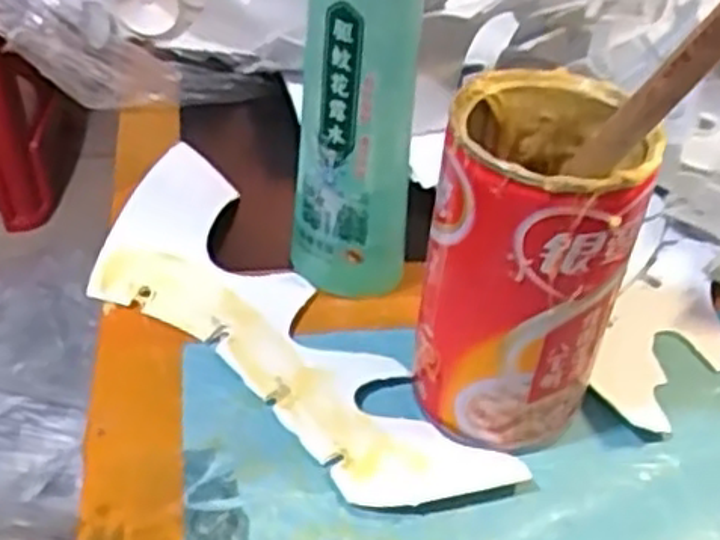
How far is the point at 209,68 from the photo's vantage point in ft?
1.599

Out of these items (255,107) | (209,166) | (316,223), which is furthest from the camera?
(255,107)

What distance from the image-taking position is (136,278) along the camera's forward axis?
1.265ft

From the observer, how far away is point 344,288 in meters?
0.400

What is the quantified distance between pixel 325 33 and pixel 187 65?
179 millimetres

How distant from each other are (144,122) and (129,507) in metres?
0.237

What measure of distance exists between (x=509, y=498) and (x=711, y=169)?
155mm

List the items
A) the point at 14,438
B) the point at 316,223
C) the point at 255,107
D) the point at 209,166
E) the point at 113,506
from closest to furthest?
the point at 113,506 → the point at 316,223 → the point at 209,166 → the point at 255,107 → the point at 14,438

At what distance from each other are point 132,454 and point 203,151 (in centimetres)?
17.7

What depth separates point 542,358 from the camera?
0.299 m

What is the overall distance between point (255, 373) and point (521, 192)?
0.463ft

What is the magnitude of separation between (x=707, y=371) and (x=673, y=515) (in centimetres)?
7.0

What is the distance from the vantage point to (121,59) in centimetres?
48.3

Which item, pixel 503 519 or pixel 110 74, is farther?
pixel 110 74

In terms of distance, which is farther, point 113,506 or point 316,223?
point 316,223

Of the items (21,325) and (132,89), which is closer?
(132,89)

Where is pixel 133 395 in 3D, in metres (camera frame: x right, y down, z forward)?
(-0.082, 0.046, 0.348)

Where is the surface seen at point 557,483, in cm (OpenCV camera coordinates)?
(6.9, 7.4, 32.7)

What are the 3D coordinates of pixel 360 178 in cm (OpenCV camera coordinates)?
(0.0, -3.4, 35.7)

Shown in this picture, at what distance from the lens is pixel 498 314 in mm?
293

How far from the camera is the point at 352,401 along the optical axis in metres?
0.345

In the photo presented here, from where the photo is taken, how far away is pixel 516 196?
26.1 cm

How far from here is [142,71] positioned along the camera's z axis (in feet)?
1.577
